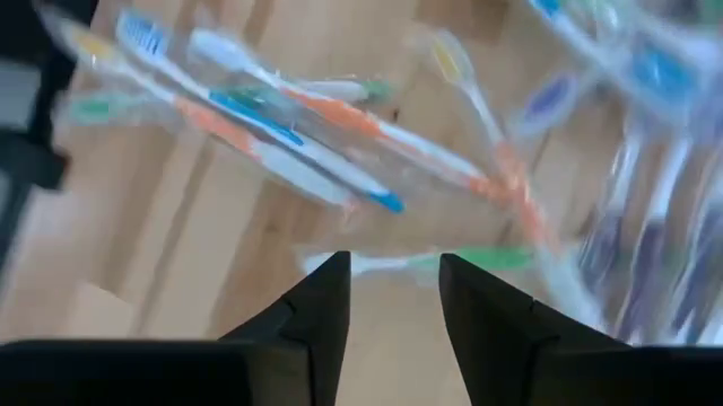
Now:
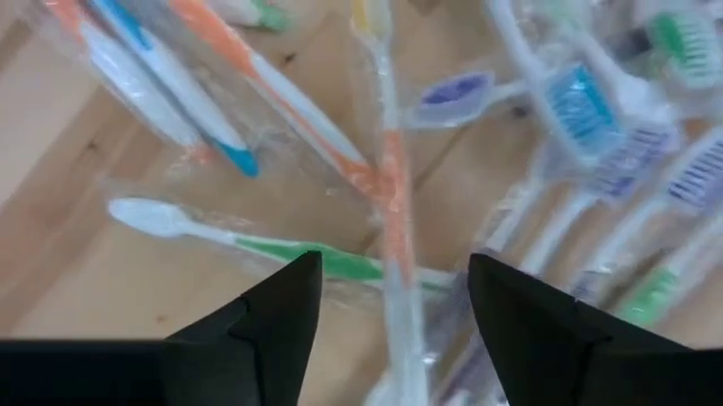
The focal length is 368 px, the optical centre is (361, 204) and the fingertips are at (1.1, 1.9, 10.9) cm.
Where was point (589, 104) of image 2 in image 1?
[663, 69]
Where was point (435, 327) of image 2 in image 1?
[592, 286]
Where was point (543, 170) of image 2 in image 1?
[638, 131]
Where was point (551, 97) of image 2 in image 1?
[631, 74]
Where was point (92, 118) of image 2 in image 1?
[265, 206]
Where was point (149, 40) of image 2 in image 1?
[300, 137]
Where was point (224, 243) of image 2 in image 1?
[399, 267]
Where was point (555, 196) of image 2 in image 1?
[658, 148]
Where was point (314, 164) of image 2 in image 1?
[445, 186]
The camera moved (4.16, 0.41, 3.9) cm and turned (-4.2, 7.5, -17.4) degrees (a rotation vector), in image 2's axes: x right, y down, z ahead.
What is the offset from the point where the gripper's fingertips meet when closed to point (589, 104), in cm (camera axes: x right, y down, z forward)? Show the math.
In image 1: (663, 69)
Lens distortion: small, but the point shifts too little to triangulate reliably
Depth by eye ≈ 15.1 cm
Right of the camera = (x - centre x) * depth / focal length = (589 - 361) * 15.1 / 368 = 9.4 cm
Down from the camera = (y - centre y) * depth / focal length = (104 - 204) * 15.1 / 368 = -4.1 cm
Offset = (right, down, depth) - fingertips = (9.4, -4.1, 15.1) - (1.1, 1.9, 10.9) = (8.3, -6.0, 4.2) cm
Between the fingers? no
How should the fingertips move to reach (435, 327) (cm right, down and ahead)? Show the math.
In image 1: (592, 286)
Lens distortion: small
Without the rotation = (592, 286) rotated by (4.2, -7.5, 17.4) degrees = (499, 307)
Parallax in x = 499 - 435 = 64 px
Pixels from centre = 499 - 361 = 138 px
Depth = (focal length * move right - pixels from centre * move ahead) / parallax = (368 * 4.16 - 138 * 3.9) / 64 = (1530.88 - 538.2) / 64 = 992.68 / 64 = 15.5 cm
Right of the camera = (x - centre x) * depth / focal length = (435 - 361) * 15.5 / 368 = 3.1 cm
Down from the camera = (y - centre y) * depth / focal length = (327 - 204) * 15.5 / 368 = 5.2 cm
Offset = (right, down, depth) - fingertips = (3.1, 5.2, 15.5) - (1.1, 1.9, 10.9) = (2.0, 3.3, 4.6) cm
Between the fingers? no
